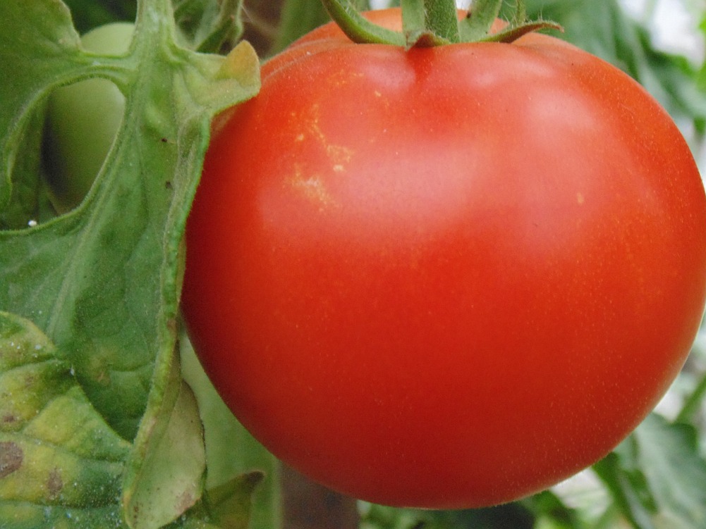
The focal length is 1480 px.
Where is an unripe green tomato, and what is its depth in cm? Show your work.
Pixel: (83, 123)
Opposite edges: (56, 210), (113, 22)
Size in the image = √((113 − 56)² + (210 − 22)²) = 196 px
Physical size ≈ 3.3 cm
Distance from the camera = focal length × physical size / size in the image = 1480 × 3.3 / 196 = 24.9 cm
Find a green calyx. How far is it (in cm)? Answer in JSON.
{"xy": [434, 1], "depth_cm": 22.4}
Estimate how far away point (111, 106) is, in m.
0.249
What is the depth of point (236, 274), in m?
0.203
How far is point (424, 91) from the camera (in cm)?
20.7
